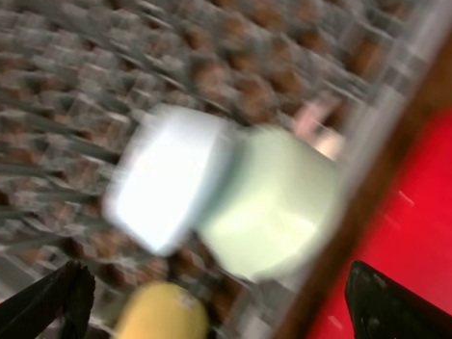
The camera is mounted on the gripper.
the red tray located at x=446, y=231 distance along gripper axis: 170 mm
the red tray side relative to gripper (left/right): right
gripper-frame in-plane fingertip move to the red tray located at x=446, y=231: right: 219 mm, down: 116 mm
